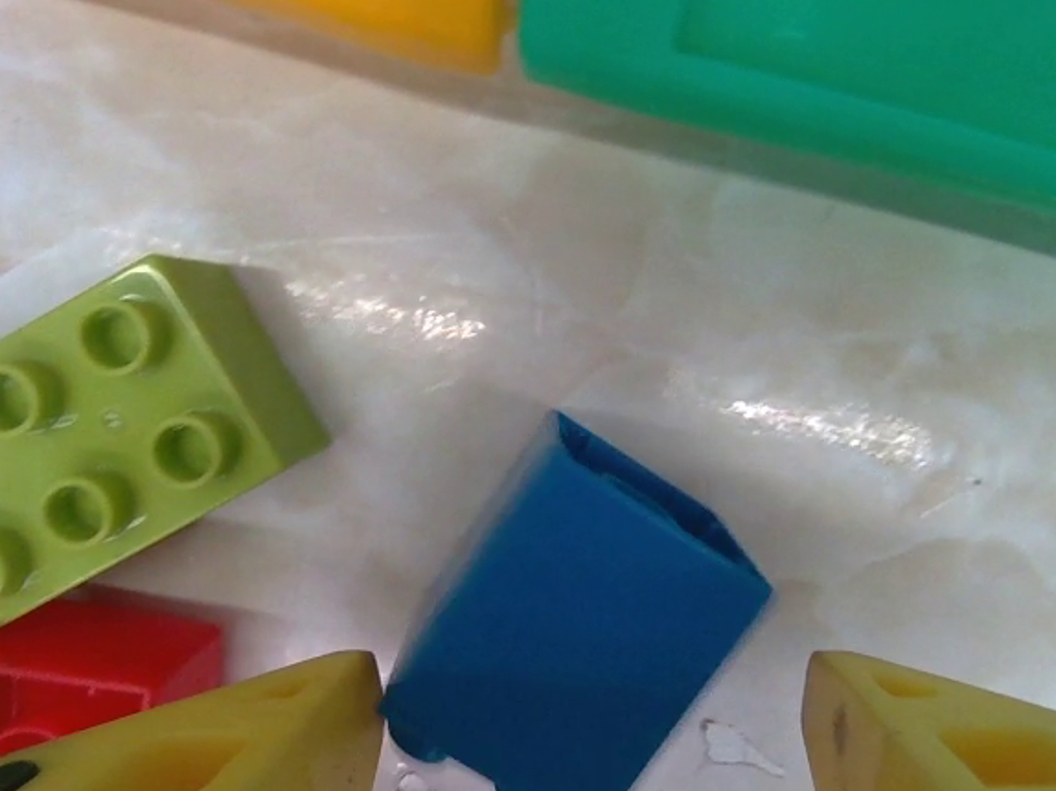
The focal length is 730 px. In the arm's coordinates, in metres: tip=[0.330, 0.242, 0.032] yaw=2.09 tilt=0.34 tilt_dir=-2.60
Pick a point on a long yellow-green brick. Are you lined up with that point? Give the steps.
Long yellow-green brick: pixel (129, 425)
Going straight down, the gripper lands at: (593, 687)
Offset right in the image ≈ -0.059 m
Offset up in the image ≈ 0.035 m
Image right, in the arm's axes = (cos(yaw), sin(yaw)) = (cos(2.09), sin(2.09)) = (-0.496, 0.868)
Image up, in the arm's axes = (-sin(yaw), cos(yaw)) = (-0.868, -0.496)
Move = offset right × image right + offset up × image up = -0.059 × (-0.496, 0.868) + 0.035 × (-0.868, -0.496) = (-0.001, -0.069) m
Goal = tip + move = (0.330, 0.242) + (-0.001, -0.069) = (0.329, 0.173) m
Length of the move = √((-0.001)² + (-0.069)²) = 0.069 m
Lined up (within 0.02 m)? 0.069 ≥ 0.02, so no
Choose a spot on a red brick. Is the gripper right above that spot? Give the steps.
Red brick: pixel (103, 655)
Going straight down, the gripper lands at: (593, 687)
Offset right in the image ≈ -0.068 m
Offset up in the image ≈ 0.002 m
Image right, in the arm's axes = (cos(yaw), sin(yaw)) = (cos(2.09), sin(2.09)) = (-0.496, 0.868)
Image up, in the arm's axes = (-sin(yaw), cos(yaw)) = (-0.868, -0.496)
Move = offset right × image right + offset up × image up = -0.068 × (-0.496, 0.868) + 0.002 × (-0.868, -0.496) = (0.032, -0.060) m
Goal = tip + move = (0.330, 0.242) + (0.032, -0.060) = (0.362, 0.182) m
Length of the move = √(0.032² + (-0.060)²) = 0.068 m
Lined up (within 0.02 m)? 0.068 ≥ 0.02, so no
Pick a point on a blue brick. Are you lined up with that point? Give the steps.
Blue brick: pixel (585, 637)
Going straight down, the gripper lands at: (593, 687)
Offset right in the image ≈ -0.001 m
Offset up in the image ≈ 0.012 m
Image right, in the arm's axes = (cos(yaw), sin(yaw)) = (cos(2.09), sin(2.09)) = (-0.496, 0.868)
Image up, in the arm's axes = (-sin(yaw), cos(yaw)) = (-0.868, -0.496)
Move = offset right × image right + offset up × image up = -0.001 × (-0.496, 0.868) + 0.012 × (-0.868, -0.496) = (-0.010, -0.007) m
Goal = tip + move = (0.330, 0.242) + (-0.010, -0.007) = (0.320, 0.235) m
Length of the move = √((-0.010)² + (-0.007)²) = 0.012 m
Lined up (within 0.02 m)? 0.012 < 0.02, so yes
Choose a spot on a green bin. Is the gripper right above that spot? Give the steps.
Green bin: pixel (883, 76)
Going straight down, the gripper lands at: (593, 687)
Offset right in the image ≈ 0.030 m
Offset up in the image ≈ 0.073 m
Image right, in the arm's axes = (cos(yaw), sin(yaw)) = (cos(2.09), sin(2.09)) = (-0.496, 0.868)
Image up, in the arm's axes = (-sin(yaw), cos(yaw)) = (-0.868, -0.496)
Move = offset right × image right + offset up × image up = 0.030 × (-0.496, 0.868) + 0.073 × (-0.868, -0.496) = (-0.078, -0.010) m
Goal = tip + move = (0.330, 0.242) + (-0.078, -0.010) = (0.252, 0.232) m
Length of the move = √((-0.078)² + (-0.010)²) = 0.079 m
Lined up (within 0.02 m)? 0.079 ≥ 0.02, so no
